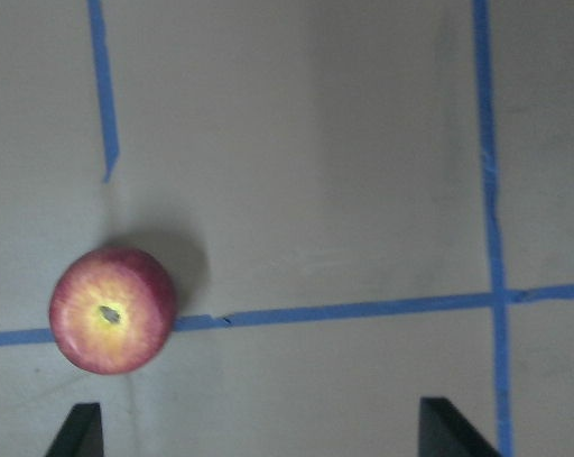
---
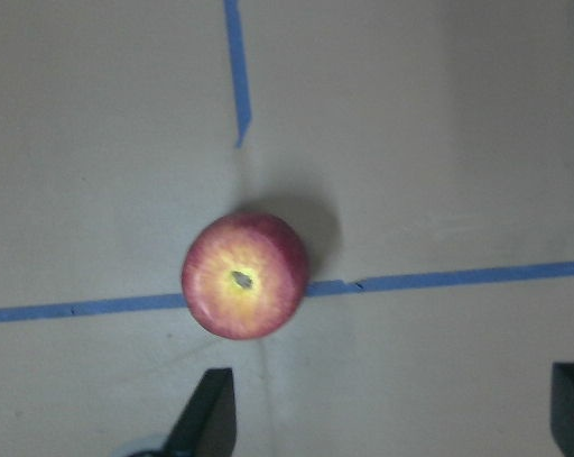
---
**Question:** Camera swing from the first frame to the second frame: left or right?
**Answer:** left

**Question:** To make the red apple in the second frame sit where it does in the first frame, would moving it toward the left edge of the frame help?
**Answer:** yes

